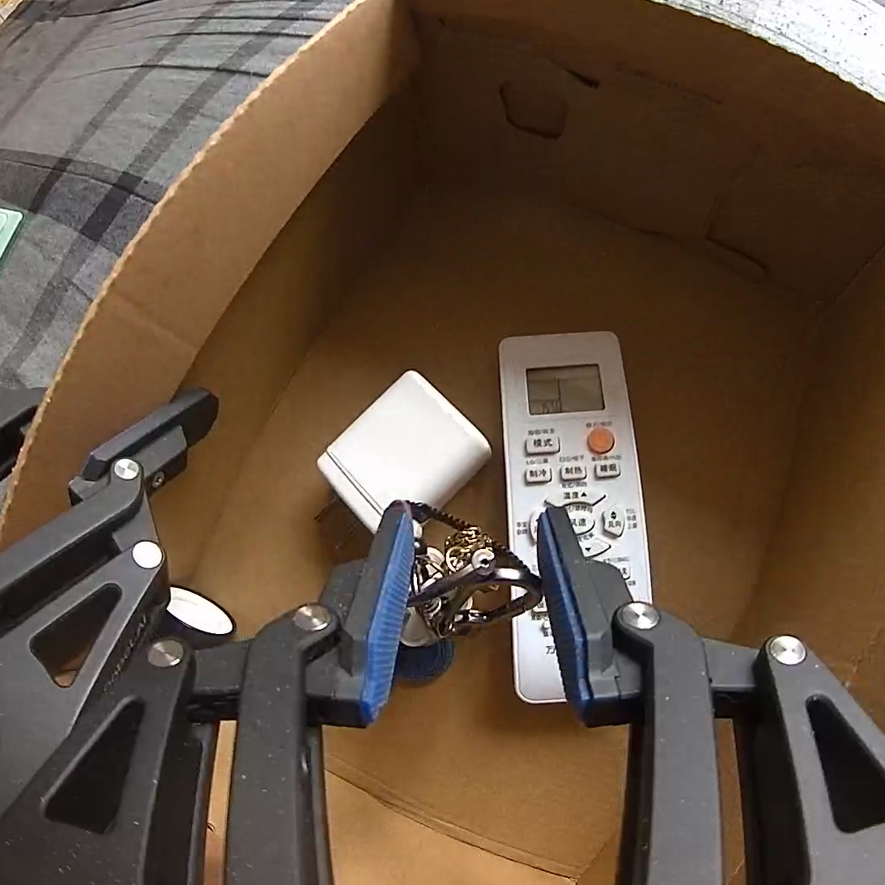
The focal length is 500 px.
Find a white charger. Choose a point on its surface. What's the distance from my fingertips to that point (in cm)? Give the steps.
Where the fingertips would meet: at (480, 532), depth ≈ 12.9 cm
White charger: at (410, 448), depth ≈ 16.7 cm
Ahead = object depth - fingertip depth = 16.7 - 12.9 = 3.8 cm
Right of the fingertips ≈ -2.3 cm
Down from the fingertips ≈ -1.8 cm
Straight-line distance = sqrt(ahead^2 + right^2 + down^2) = sqrt(3.8^2 + (-2.3)^2 + (-1.8)^2) = 4.8 cm
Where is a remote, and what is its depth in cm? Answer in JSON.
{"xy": [568, 426], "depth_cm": 17.4}
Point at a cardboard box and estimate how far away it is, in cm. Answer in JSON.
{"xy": [482, 159], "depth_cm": 21.7}
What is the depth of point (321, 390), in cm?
20.4
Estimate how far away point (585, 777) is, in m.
0.150
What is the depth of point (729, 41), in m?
0.112
